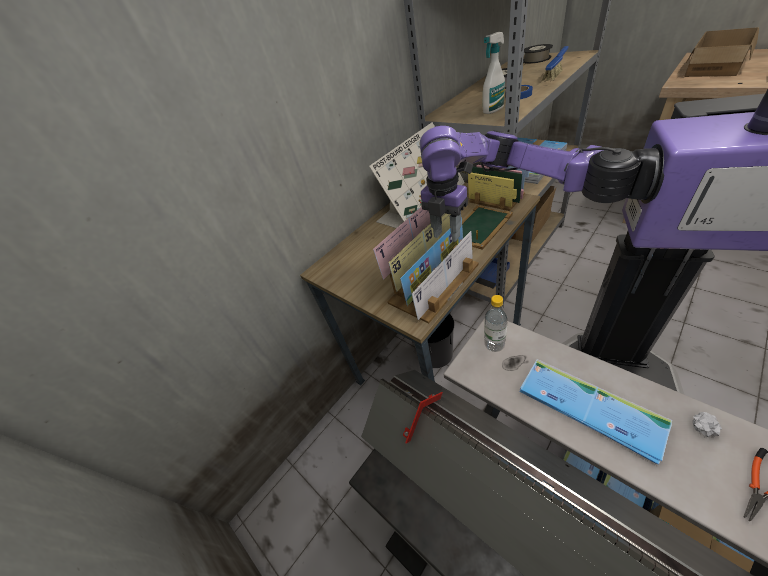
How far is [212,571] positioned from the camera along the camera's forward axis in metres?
1.045

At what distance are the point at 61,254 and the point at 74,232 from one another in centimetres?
5.7

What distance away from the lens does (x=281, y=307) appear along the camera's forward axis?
4.191 ft

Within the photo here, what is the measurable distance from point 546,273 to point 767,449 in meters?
1.506

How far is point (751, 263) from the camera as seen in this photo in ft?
6.193

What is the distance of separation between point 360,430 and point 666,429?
1.244 meters

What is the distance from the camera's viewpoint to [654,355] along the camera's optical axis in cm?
137.6

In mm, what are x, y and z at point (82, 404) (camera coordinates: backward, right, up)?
(-880, -812, -314)

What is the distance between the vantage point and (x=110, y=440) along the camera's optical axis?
3.172 feet

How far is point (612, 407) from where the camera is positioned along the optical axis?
834 millimetres

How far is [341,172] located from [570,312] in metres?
1.518

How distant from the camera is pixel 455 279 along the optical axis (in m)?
1.078

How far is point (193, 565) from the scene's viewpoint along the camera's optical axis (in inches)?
38.81

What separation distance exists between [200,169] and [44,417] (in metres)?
0.746

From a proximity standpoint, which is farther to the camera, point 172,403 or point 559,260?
point 559,260

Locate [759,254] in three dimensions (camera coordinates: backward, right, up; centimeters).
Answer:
(-192.0, 220.6, 19.7)

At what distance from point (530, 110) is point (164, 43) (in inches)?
48.99

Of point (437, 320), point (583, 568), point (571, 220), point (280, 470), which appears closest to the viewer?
point (583, 568)

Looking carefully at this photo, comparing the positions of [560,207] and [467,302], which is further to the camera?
[560,207]

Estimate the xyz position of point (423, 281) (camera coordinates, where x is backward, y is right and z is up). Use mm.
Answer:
(-933, 113, 19)

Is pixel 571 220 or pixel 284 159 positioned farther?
pixel 571 220

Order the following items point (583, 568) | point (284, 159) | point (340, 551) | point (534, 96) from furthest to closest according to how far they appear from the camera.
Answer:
point (534, 96) → point (340, 551) → point (284, 159) → point (583, 568)

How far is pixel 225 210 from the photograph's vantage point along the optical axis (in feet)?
3.237
